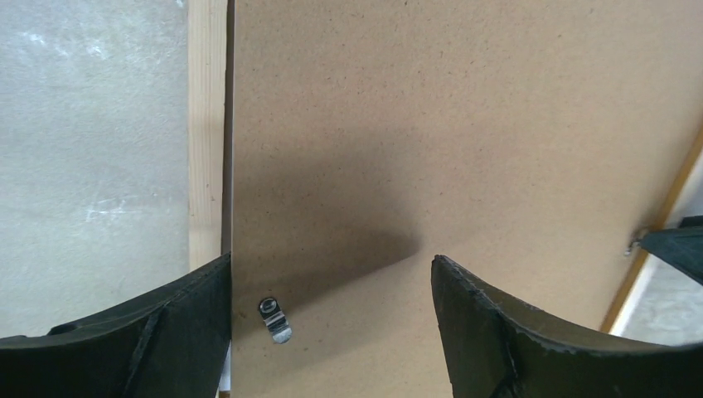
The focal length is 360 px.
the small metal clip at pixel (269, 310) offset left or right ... 3.1 cm left
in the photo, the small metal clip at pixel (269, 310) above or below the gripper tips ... below
